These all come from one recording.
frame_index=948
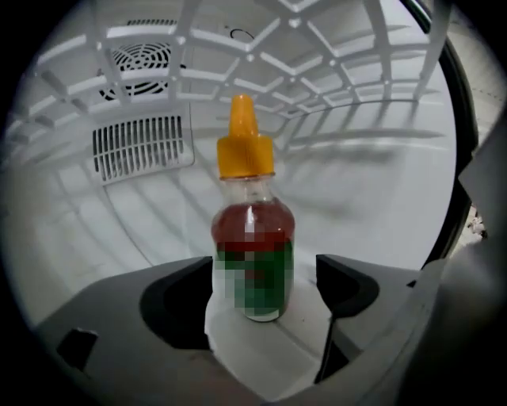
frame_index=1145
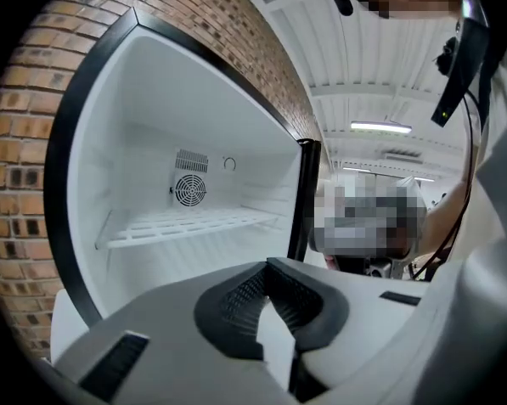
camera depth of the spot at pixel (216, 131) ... 240 millimetres
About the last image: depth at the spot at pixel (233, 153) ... 373 millimetres
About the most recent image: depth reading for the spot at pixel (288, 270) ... 81 millimetres
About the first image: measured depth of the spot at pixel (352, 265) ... 73 millimetres
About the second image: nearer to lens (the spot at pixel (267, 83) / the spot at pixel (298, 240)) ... the spot at pixel (298, 240)
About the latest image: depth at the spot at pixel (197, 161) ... 311 millimetres
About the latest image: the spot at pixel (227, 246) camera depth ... 452 millimetres
